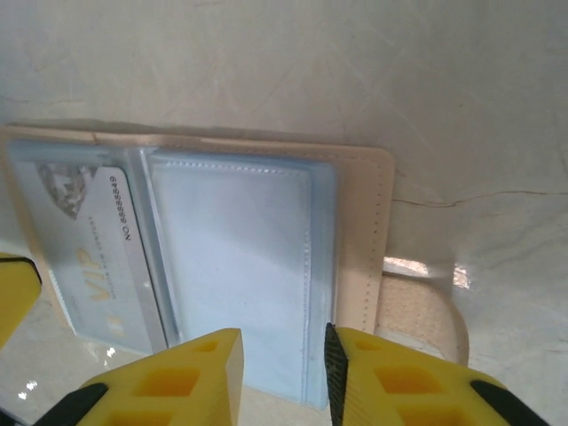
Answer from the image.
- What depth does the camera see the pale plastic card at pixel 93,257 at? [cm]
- 15.0 cm
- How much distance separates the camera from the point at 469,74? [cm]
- 8.2 cm
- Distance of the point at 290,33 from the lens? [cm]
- 9.1 cm
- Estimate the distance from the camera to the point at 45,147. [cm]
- 13.6 cm
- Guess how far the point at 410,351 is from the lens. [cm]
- 7.4 cm
